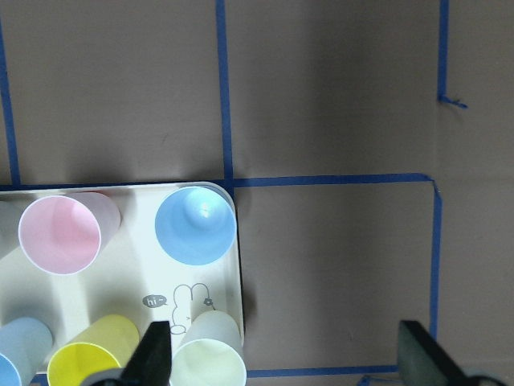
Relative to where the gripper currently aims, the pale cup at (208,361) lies 0.07m to the left and 0.17m down.
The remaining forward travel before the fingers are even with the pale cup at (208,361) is 0.26m.
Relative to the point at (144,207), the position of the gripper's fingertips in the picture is lower.
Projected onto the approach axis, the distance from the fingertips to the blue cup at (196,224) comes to 0.27m.
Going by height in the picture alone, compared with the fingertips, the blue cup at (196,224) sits higher.
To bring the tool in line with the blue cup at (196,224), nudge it left.
